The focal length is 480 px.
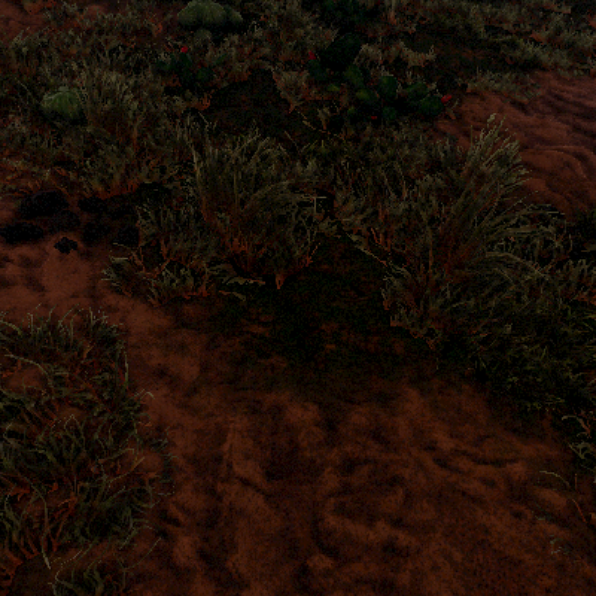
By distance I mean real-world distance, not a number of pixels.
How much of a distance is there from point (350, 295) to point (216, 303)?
0.61 meters

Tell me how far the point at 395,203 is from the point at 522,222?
2.53ft

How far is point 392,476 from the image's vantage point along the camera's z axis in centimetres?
165

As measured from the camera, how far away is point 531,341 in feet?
6.86

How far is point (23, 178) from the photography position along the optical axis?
2.53 m

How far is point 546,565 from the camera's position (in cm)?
150

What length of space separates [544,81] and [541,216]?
241 centimetres

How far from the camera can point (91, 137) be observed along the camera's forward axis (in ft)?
8.92

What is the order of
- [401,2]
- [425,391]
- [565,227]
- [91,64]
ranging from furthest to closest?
1. [401,2]
2. [91,64]
3. [565,227]
4. [425,391]

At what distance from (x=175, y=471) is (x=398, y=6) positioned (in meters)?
5.75

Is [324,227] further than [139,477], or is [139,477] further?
[324,227]

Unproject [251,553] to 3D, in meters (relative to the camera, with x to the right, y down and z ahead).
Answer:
(-0.14, 0.75, 1.43)

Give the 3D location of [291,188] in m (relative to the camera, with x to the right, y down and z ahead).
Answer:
(-0.04, -0.64, 2.73)

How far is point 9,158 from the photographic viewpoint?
104 inches

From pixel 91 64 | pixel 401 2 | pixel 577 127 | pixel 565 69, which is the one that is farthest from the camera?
pixel 401 2

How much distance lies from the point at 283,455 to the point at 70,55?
329 centimetres

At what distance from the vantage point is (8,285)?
2.05 metres

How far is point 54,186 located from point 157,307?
3.48 feet

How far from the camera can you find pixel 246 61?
3755 millimetres

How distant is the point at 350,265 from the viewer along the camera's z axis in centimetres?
234

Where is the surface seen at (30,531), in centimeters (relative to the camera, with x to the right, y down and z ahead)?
(-74, 65, 136)

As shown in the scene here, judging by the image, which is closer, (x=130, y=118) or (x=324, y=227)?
(x=324, y=227)

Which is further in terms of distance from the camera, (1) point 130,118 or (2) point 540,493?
(1) point 130,118
